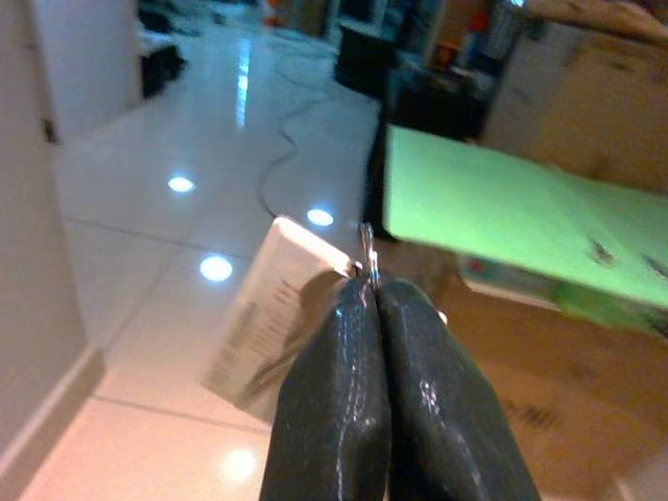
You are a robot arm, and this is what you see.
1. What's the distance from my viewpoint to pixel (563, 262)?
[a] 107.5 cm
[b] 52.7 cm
[b] 52.7 cm
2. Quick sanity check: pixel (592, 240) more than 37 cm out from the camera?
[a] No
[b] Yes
[b] Yes
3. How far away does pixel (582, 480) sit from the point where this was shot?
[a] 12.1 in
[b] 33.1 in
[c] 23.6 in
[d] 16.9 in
[b] 33.1 in
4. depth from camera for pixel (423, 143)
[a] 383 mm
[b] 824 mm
[b] 824 mm
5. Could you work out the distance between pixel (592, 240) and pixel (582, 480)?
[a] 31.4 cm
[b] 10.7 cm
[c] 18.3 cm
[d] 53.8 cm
[d] 53.8 cm
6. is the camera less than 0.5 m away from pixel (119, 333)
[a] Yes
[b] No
[b] No
